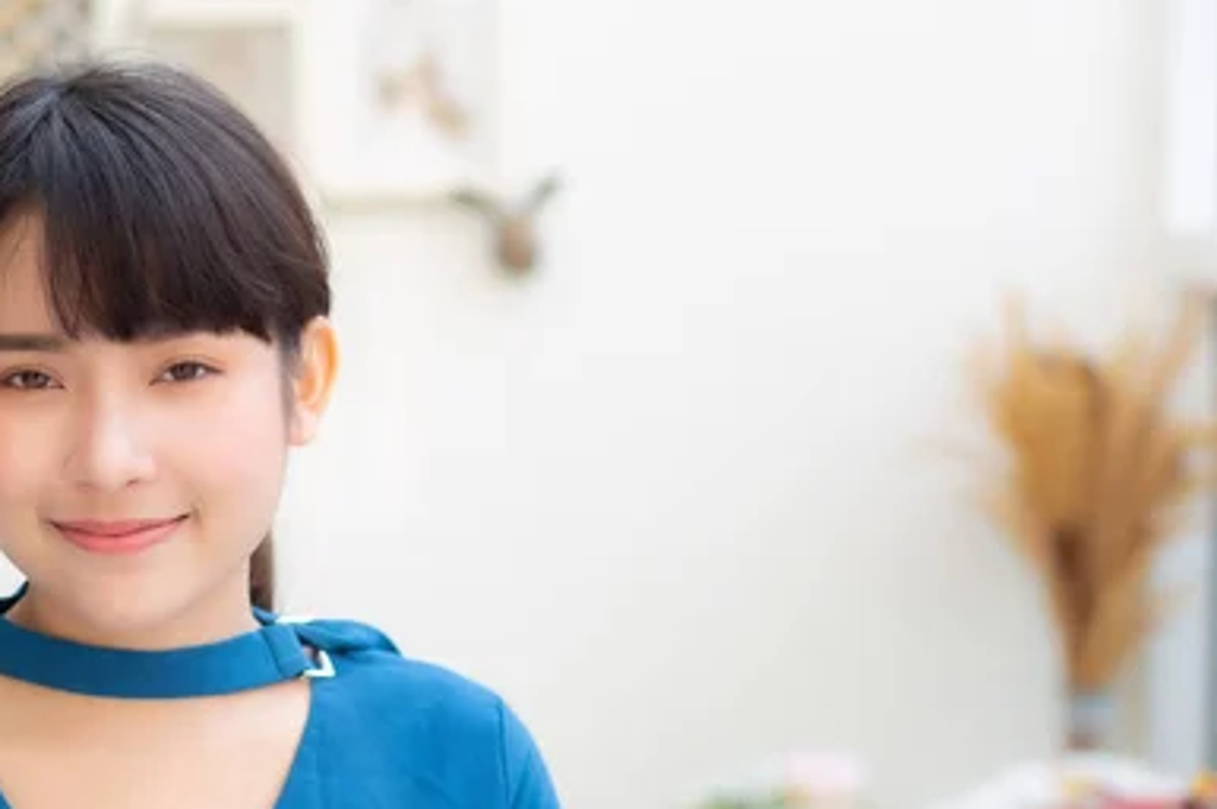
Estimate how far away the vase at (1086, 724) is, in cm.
292.6
